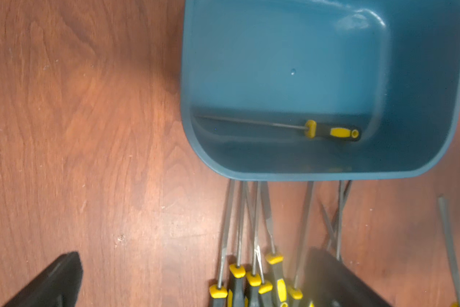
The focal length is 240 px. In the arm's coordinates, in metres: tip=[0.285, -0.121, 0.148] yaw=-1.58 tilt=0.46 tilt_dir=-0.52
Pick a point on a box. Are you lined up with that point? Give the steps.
Box: at (440, 22)
Spot straight below the gripper: (161, 166)
Offset right in the image ≈ 0.244 m
Offset up in the image ≈ 0.122 m
Image right, in the arm's axes = (cos(yaw), sin(yaw)) = (cos(-1.58), sin(-1.58)) = (-0.009, -1.000)
Image up, in the arm's axes = (-sin(yaw), cos(yaw)) = (1.000, -0.009)
Move = offset right × image right + offset up × image up = 0.244 × (-0.009, -1.000) + 0.122 × (1.000, -0.009) = (0.120, -0.245) m
Target = tip + move = (0.285, -0.121) + (0.120, -0.245) = (0.405, -0.366) m
Distance to move = √(0.120² + (-0.245)²) = 0.273 m
Lined up (within 0.02 m)? 0.273 ≥ 0.02, so no
